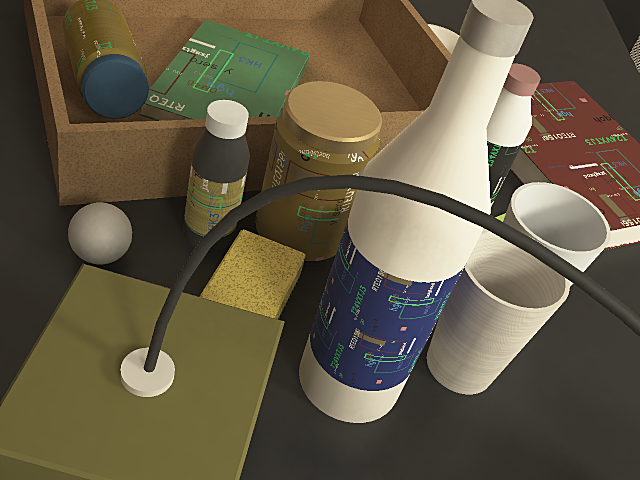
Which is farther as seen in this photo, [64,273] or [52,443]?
[64,273]

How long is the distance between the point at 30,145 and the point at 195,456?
0.394 metres

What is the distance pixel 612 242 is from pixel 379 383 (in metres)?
0.348

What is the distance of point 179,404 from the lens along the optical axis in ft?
1.303

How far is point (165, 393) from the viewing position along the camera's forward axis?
400 millimetres

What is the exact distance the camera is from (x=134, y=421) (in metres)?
0.385

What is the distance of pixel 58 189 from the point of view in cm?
61.7

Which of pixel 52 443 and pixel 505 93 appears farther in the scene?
pixel 505 93

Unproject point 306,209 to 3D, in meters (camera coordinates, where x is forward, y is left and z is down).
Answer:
(0.590, 0.010, -0.024)

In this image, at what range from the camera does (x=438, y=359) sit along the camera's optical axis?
1.861 ft

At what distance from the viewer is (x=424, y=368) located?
1.917ft

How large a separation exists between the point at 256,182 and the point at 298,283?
0.113m

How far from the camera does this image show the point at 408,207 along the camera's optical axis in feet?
1.330

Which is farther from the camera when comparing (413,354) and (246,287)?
(246,287)

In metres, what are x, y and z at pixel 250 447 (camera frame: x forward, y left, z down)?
(0.505, 0.046, 0.138)

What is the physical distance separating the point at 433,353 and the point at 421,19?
41.5 cm

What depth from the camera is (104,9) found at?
720mm
